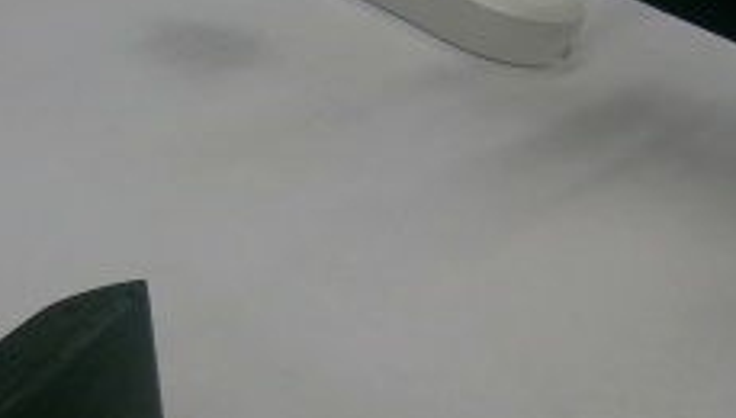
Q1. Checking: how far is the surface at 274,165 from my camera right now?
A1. Its depth is about 289 millimetres.

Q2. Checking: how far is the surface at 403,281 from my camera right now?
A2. Its depth is about 245 millimetres.

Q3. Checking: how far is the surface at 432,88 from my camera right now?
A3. Its depth is about 374 millimetres.

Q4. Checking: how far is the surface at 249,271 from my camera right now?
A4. Its depth is about 235 millimetres.

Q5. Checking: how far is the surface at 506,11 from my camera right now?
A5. Its depth is about 404 millimetres.

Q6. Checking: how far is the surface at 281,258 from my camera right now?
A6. Its depth is about 242 millimetres.

